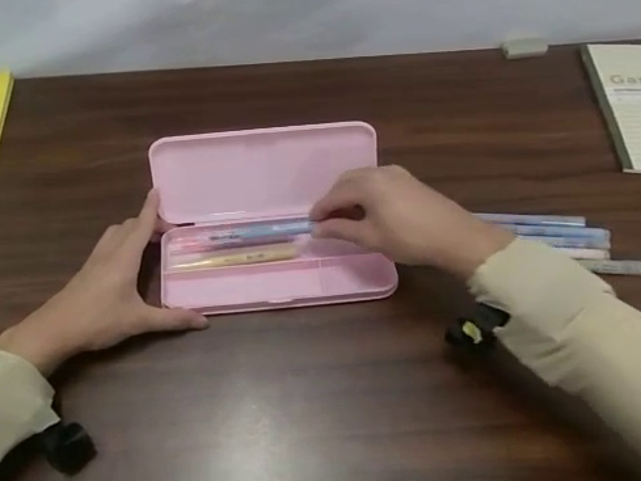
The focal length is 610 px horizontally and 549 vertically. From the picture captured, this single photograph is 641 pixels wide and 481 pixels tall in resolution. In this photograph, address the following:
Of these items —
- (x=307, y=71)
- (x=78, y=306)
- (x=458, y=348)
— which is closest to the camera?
(x=78, y=306)

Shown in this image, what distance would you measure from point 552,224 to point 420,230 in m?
0.19

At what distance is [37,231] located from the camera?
0.57 meters

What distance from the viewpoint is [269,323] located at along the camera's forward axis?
52.5 cm

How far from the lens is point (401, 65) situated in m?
0.70

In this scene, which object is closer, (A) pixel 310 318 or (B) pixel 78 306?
(B) pixel 78 306

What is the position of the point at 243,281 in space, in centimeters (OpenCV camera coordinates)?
(-6.8, 4.0, 54.2)

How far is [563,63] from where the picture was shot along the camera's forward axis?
718mm

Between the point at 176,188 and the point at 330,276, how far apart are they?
16.2 centimetres

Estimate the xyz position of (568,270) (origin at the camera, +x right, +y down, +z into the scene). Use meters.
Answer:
(0.154, 0.019, 0.413)

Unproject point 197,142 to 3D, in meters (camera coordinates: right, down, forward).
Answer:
(-0.108, -0.095, 0.521)

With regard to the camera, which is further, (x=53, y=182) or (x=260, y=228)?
(x=53, y=182)

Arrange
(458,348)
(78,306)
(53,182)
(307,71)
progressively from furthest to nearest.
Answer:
(307,71) > (53,182) > (458,348) > (78,306)

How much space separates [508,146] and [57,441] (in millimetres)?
493

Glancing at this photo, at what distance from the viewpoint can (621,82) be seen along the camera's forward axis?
692mm

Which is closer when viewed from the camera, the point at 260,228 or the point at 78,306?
the point at 78,306

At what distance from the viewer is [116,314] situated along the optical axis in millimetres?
467

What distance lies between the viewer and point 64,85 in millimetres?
666

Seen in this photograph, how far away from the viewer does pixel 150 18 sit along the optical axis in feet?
1.97

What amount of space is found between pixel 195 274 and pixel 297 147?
0.15 m

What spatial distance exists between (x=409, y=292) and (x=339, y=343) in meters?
0.08

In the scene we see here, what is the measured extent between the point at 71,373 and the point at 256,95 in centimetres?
36.8

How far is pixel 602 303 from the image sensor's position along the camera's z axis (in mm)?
405
